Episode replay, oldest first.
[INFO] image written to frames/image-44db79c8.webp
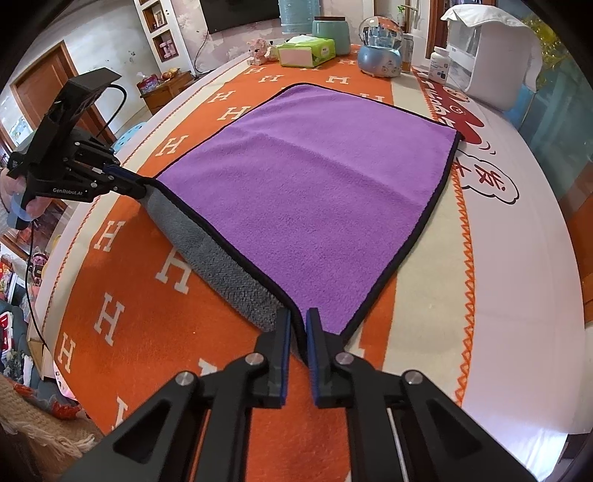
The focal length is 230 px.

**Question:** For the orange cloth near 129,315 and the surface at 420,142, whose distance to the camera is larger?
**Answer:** the surface at 420,142

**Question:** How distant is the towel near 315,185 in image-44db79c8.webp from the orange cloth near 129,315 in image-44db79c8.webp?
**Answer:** 22.1 cm

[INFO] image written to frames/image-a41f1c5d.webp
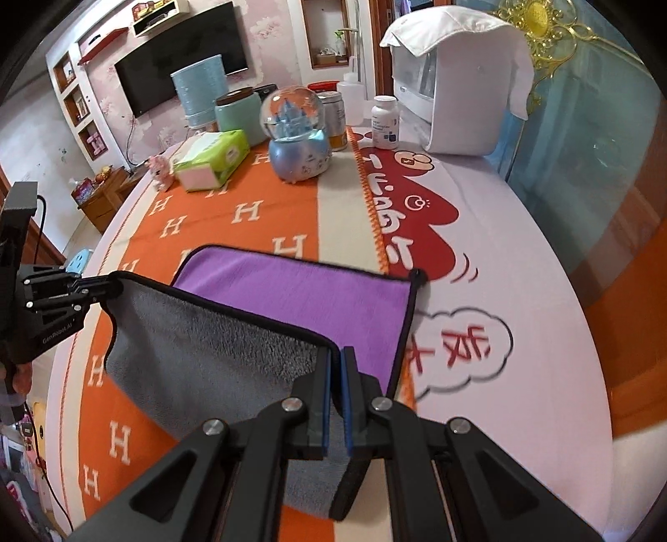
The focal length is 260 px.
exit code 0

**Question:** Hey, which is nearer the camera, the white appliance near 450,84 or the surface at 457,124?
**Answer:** the white appliance near 450,84

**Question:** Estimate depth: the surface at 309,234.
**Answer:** 31.5 cm

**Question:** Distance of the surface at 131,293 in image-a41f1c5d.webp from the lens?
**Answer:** 19.0 cm

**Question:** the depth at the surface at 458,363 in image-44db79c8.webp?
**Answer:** 12.4 cm

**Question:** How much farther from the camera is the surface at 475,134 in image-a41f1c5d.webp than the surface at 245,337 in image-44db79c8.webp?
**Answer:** 18.8 cm

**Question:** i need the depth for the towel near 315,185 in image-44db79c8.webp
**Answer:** 20.7 cm

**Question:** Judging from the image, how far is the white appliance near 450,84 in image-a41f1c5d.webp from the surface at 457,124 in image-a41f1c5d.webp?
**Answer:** 7.9 cm

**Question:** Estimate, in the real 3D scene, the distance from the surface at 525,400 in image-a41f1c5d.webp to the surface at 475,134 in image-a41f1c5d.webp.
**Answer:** 42.0 cm

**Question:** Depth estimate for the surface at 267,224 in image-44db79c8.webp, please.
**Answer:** 19.2 cm

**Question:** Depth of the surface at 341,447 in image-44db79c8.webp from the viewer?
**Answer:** 11.0 cm

